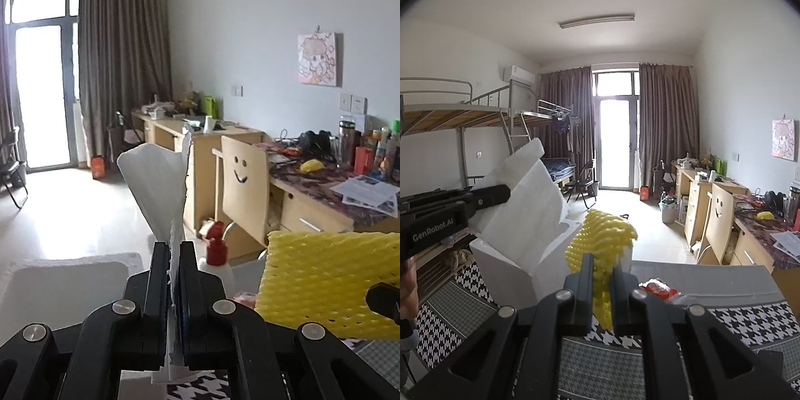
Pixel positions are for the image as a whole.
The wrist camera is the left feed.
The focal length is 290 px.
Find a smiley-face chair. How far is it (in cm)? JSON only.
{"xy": [245, 187], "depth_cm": 122.6}
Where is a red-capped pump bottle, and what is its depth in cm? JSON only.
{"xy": [217, 253], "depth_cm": 33.1}
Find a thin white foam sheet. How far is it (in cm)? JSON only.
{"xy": [158, 187], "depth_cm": 13.2}
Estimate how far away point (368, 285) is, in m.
0.13
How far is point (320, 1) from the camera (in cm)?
121.3
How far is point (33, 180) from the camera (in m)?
3.22
